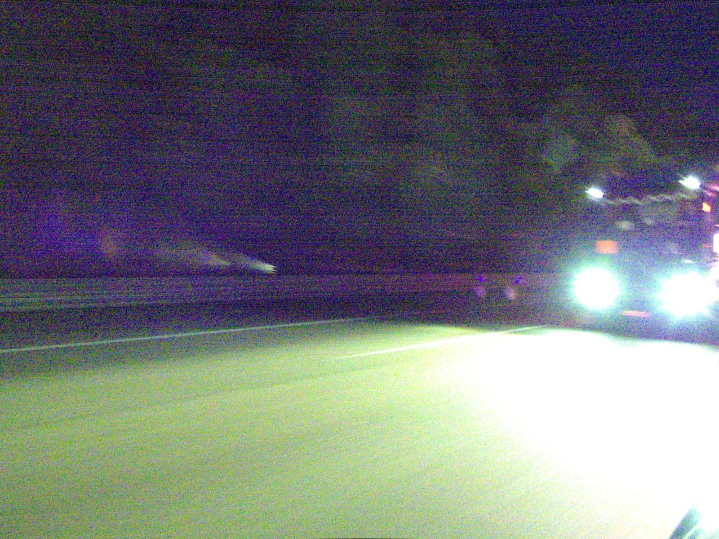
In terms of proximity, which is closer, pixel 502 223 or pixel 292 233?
pixel 292 233

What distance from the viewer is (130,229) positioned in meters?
15.2

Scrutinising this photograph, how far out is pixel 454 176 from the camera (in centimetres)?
2566

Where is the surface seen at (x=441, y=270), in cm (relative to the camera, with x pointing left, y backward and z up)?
(-455, -2482, -6)

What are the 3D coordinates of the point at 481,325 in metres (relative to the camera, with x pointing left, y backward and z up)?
(-2.92, -10.63, -1.29)

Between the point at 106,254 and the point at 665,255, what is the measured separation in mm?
15683

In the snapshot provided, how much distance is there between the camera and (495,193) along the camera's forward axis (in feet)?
90.5

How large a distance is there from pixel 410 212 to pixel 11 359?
1945 cm

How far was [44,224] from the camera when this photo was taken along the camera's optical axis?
13.2 metres

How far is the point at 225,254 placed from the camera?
17.5 m

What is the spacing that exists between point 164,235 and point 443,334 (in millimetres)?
11559

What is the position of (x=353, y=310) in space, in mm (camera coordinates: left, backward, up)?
(189, -13863, -1226)

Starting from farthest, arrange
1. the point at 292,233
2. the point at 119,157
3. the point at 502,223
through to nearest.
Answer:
1. the point at 502,223
2. the point at 292,233
3. the point at 119,157

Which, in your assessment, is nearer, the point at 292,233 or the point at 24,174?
the point at 24,174

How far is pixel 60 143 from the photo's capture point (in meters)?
14.4

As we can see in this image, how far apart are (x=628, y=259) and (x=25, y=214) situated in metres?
16.6

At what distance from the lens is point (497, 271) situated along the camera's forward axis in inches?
903

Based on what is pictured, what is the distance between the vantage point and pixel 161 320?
11130 millimetres

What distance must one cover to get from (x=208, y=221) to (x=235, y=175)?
81.0 inches

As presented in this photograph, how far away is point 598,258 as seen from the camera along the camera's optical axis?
1069cm

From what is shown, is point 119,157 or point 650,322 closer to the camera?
point 650,322

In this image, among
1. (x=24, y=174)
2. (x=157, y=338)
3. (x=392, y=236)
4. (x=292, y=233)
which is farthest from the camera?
(x=392, y=236)

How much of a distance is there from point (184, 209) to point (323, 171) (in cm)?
653
